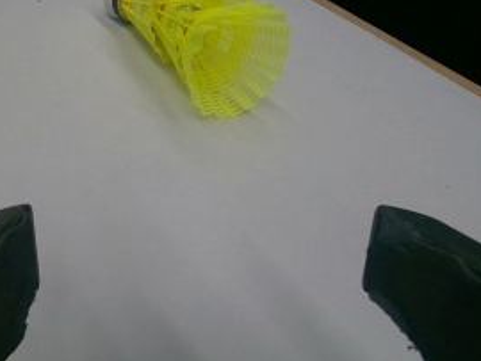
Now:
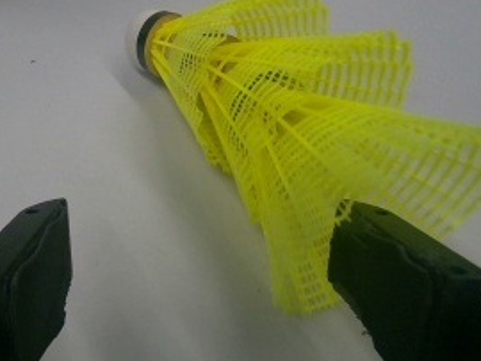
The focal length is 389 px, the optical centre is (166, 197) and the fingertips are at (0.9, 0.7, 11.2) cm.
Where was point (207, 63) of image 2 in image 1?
[153, 7]
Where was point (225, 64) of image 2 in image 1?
[161, 6]
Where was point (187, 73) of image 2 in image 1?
[144, 15]
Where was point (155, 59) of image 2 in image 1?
[125, 10]
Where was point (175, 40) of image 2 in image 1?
out of view
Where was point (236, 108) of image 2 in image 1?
[169, 28]
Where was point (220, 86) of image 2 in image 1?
[160, 18]
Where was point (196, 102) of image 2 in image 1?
[151, 29]
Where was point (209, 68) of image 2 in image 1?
[154, 10]
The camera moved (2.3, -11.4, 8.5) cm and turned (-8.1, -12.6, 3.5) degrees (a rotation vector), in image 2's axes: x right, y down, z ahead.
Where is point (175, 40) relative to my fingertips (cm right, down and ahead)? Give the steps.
In image 1: out of view, so can't triangulate
Estimated depth ≈ 14.4 cm
Right of the camera = (x - centre x) × depth / focal length = (175 - 166) × 14.4 / 389 = 0.3 cm
Down from the camera = (y - centre y) × depth / focal length = (40 - 197) × 14.4 / 389 = -5.8 cm
From the fingertips = (right, down, depth) - fingertips = (0.3, -5.8, 14.4) - (0.9, 0.7, 11.2) = (-0.6, -6.5, 3.2) cm
Between the fingers? no
